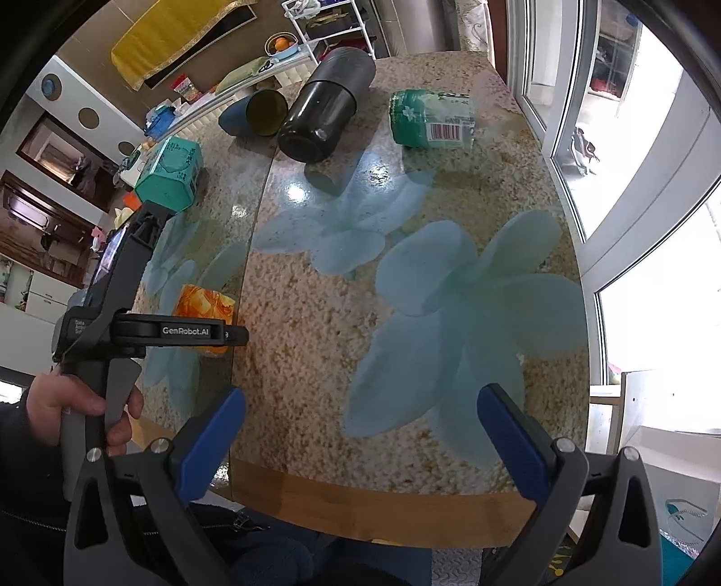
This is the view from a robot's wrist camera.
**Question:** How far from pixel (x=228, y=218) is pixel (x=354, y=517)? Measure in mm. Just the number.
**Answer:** 360

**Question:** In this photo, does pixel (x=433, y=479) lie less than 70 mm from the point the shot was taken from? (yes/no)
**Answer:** no

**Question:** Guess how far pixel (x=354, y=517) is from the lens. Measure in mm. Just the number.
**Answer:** 185

